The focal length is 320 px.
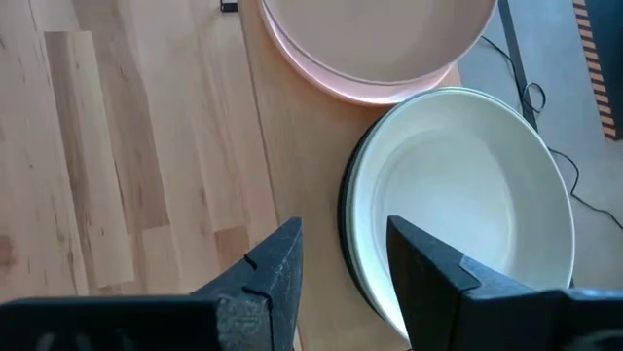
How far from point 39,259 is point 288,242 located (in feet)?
1.202

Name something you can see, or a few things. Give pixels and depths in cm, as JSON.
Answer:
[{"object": "white plate", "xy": [458, 195], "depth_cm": 25.7}]

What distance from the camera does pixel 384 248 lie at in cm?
22.9

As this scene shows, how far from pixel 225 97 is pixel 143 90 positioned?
9.1 centimetres

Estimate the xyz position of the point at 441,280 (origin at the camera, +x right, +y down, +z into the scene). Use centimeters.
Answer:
(2.7, 2.2, 6.8)

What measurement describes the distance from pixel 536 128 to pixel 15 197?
6.529 ft

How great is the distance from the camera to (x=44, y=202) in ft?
1.057

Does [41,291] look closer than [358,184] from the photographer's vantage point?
No

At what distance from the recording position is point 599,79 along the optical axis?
5.918 feet

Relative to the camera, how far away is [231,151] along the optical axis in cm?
38.1

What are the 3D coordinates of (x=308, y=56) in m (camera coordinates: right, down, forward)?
(-0.006, -0.092, 0.241)

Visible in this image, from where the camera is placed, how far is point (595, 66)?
180.7cm

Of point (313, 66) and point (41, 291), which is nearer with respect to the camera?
point (313, 66)

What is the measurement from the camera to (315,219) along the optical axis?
250 millimetres

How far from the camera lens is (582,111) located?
1744 mm

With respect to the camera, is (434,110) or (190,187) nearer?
(434,110)

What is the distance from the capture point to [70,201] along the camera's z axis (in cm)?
32.9

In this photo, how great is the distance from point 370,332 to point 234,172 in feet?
0.758
